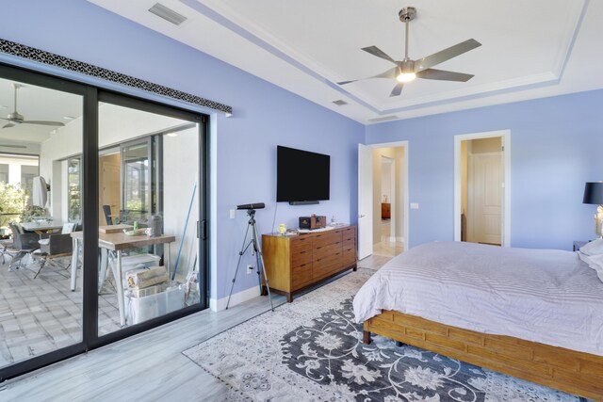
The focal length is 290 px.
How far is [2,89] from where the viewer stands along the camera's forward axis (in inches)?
79.4

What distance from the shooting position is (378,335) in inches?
105

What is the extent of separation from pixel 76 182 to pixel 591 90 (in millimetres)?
6389

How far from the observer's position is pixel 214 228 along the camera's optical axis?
322 centimetres

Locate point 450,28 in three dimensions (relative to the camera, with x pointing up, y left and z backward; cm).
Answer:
(171, -148, -288)

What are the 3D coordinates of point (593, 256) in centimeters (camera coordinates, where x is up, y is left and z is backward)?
(-46, -241, -239)

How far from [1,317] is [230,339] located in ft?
5.50

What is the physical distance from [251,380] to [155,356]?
0.87 meters

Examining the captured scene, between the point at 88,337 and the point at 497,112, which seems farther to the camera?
the point at 497,112

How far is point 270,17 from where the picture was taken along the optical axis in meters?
2.69

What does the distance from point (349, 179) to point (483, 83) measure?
2613 mm

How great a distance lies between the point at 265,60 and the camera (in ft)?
10.6

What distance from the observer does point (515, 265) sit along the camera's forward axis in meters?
2.41

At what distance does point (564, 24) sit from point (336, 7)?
220 centimetres

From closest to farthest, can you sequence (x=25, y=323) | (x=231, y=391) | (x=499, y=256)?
(x=231, y=391) < (x=25, y=323) < (x=499, y=256)

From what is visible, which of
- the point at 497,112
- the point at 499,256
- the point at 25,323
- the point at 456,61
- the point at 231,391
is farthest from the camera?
the point at 497,112

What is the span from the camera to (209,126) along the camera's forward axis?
3260 millimetres

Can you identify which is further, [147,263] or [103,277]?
[147,263]

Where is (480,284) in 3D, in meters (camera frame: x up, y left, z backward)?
(-0.60, -1.28, -2.06)

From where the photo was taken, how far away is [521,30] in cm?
289

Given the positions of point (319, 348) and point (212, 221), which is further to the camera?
point (212, 221)

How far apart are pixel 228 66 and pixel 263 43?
1.83 ft

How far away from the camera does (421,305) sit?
2.18 m
